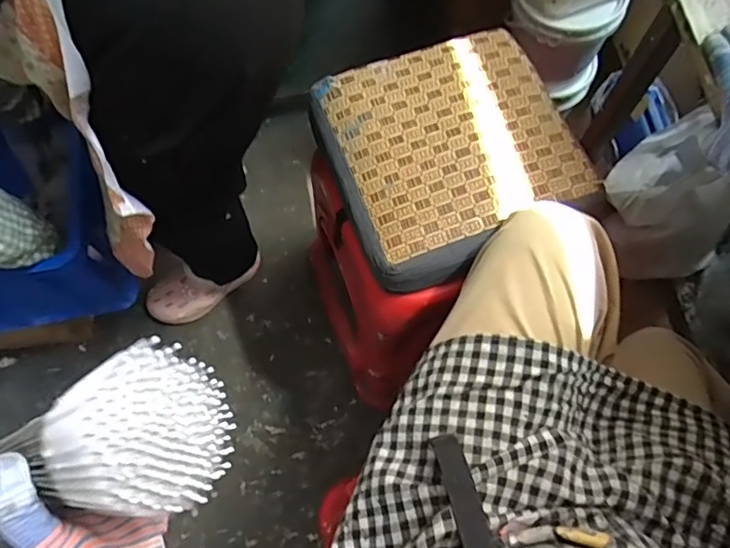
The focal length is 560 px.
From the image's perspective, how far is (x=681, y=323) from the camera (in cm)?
112.1

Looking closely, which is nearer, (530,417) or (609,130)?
(530,417)

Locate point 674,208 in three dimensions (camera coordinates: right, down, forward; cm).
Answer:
(50.6, -10.7, 91.5)

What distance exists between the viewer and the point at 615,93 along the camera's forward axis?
0.782 meters

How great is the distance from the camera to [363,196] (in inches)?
25.94

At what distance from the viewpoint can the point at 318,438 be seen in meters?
1.108

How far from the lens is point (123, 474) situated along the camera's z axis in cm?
28.0

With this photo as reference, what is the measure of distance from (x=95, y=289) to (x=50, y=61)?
47.7 cm

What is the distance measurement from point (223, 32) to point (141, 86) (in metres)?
0.097

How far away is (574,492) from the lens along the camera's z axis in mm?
465

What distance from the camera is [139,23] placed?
0.444m

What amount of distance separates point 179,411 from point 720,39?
56.4cm

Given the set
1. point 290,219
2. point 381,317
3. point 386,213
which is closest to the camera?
point 386,213

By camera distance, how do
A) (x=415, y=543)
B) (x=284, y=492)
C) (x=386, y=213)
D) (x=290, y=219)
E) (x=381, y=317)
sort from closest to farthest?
(x=415, y=543), (x=386, y=213), (x=381, y=317), (x=284, y=492), (x=290, y=219)

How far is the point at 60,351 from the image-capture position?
1157 mm

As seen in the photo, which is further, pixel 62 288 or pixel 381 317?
pixel 62 288

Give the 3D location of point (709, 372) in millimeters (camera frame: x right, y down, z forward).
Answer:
(455, 130, 738)

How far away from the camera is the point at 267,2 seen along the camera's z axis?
493 mm

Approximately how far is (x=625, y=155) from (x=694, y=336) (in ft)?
1.398

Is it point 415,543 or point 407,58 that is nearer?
point 415,543

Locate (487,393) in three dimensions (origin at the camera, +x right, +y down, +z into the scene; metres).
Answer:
(0.112, 0.109, 0.510)

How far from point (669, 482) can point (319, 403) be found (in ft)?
2.421

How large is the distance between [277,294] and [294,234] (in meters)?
0.138
